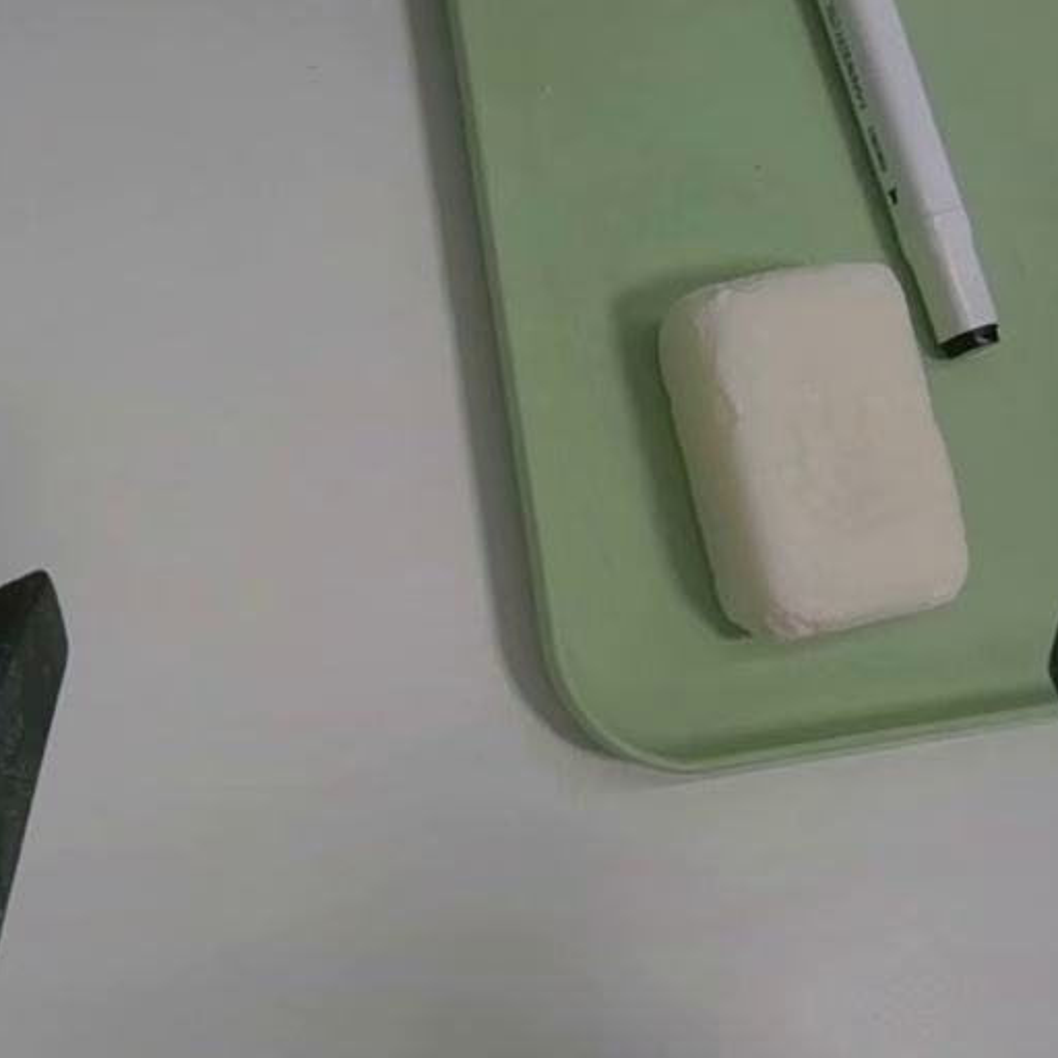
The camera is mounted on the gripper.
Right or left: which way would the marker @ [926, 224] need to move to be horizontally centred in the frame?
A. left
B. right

A

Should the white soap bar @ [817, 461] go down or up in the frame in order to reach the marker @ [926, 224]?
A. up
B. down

A

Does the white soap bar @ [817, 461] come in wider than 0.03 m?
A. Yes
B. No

A

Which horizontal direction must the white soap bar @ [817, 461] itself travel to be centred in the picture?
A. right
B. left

B

